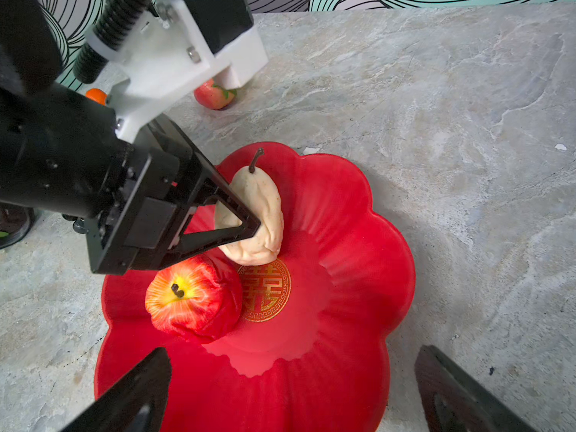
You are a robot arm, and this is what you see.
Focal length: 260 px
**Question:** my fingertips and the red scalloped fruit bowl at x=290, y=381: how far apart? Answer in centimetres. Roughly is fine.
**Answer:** 12 cm.

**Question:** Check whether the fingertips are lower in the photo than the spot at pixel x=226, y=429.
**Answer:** No.

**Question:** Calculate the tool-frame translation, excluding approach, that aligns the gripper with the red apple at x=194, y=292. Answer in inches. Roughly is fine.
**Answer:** Left by 3 in and down by 2 in.

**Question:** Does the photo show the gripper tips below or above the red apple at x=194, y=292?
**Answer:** Below.

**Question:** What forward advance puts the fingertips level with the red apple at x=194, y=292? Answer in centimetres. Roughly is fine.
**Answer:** 8 cm.

